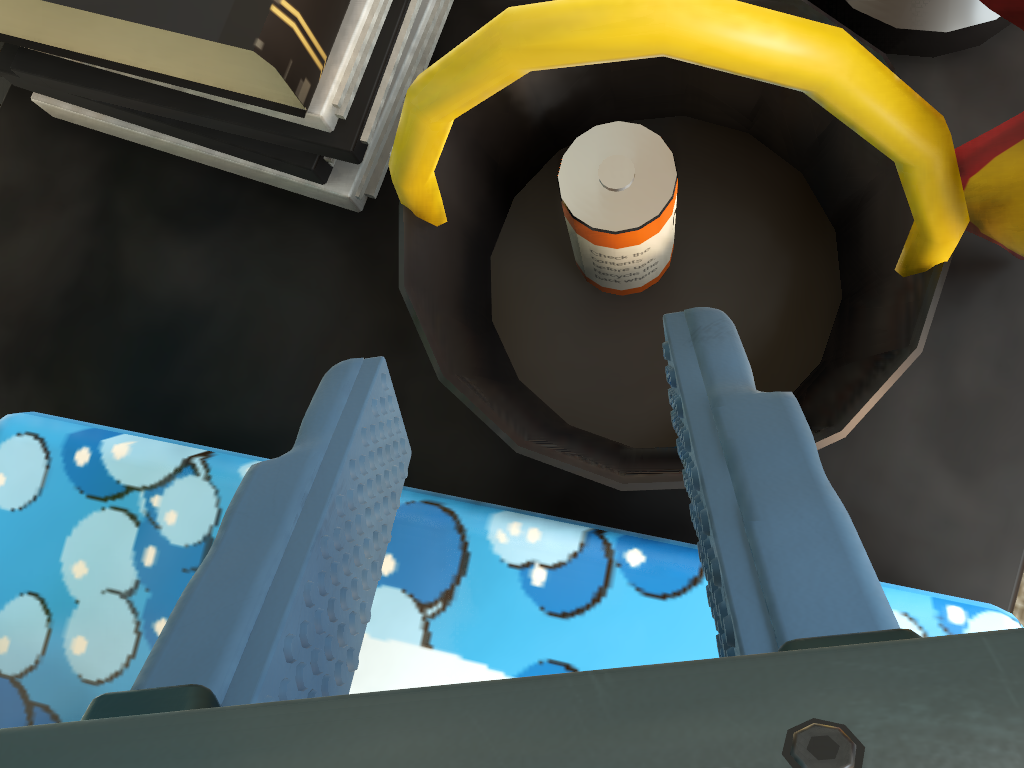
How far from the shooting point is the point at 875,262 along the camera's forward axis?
22.0 centimetres

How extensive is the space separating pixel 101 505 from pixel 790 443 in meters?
0.17

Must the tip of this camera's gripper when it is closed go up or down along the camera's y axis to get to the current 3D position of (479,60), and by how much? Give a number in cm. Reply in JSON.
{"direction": "up", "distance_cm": 5.2}

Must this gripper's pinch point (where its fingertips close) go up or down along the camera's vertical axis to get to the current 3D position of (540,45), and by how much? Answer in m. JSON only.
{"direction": "up", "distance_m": 0.051}

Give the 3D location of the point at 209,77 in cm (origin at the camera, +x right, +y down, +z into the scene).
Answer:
(-7.6, -7.7, 22.9)

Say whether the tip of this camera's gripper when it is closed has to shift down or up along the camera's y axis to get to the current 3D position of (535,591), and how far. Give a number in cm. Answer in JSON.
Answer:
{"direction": "down", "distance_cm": 4.3}

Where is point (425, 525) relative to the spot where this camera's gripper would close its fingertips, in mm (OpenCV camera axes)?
(-22, 30, 46)

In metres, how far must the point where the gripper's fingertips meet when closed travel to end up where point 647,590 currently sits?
0.06

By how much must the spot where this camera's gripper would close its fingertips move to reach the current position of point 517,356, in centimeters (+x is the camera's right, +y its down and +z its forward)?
(-0.2, -0.8, 9.4)

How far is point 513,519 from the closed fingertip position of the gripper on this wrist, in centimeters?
5.4

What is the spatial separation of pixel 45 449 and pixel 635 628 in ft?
0.47

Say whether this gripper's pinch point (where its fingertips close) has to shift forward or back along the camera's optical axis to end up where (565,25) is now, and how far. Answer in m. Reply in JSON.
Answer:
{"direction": "back", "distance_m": 0.018}

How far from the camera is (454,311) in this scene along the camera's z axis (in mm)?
227

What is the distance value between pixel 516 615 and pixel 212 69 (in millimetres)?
149

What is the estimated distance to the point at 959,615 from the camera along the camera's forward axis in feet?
0.59

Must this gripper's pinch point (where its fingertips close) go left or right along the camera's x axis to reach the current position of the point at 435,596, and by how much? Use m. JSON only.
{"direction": "left", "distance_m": 0.020}

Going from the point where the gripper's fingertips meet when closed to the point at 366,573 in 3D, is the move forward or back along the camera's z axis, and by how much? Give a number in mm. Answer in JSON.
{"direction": "back", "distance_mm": 29}

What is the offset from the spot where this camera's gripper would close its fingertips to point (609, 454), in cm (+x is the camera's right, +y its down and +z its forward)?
(2.0, 1.6, 6.3)

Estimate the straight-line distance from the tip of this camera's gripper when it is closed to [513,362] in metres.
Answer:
0.09

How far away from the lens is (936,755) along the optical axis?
0.05 meters
